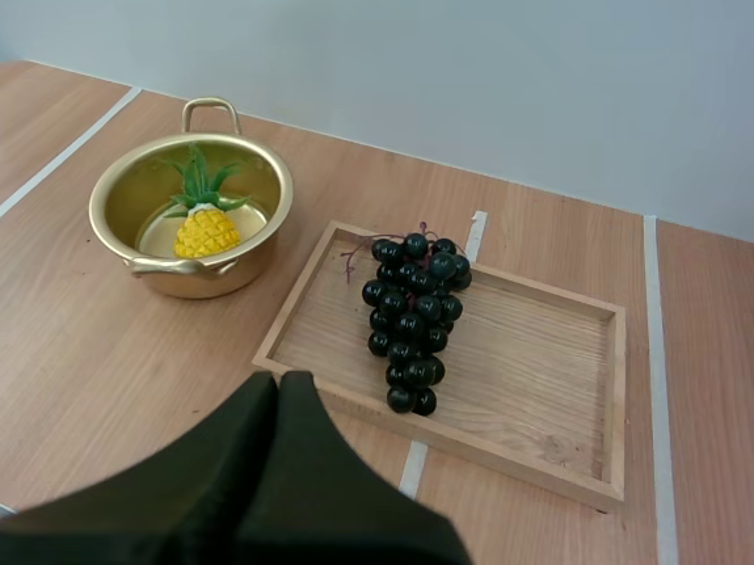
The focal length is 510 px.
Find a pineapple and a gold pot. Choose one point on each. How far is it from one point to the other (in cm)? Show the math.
Pineapple: pixel (207, 231), depth ≈ 41.6 cm
Gold pot: pixel (129, 201), depth ≈ 45.5 cm
Offset in the image plane ≈ 8.6 cm
Depth offset = 45.5 − 41.6 = 3.9 cm
Distance = √(offset in the image plane² + depth offset²) = √(8.6² + 3.9²) = 9.4 cm
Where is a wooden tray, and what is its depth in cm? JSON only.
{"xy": [531, 393], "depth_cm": 38.1}
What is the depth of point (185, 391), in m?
0.384
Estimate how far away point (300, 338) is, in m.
0.407
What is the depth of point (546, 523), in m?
0.330
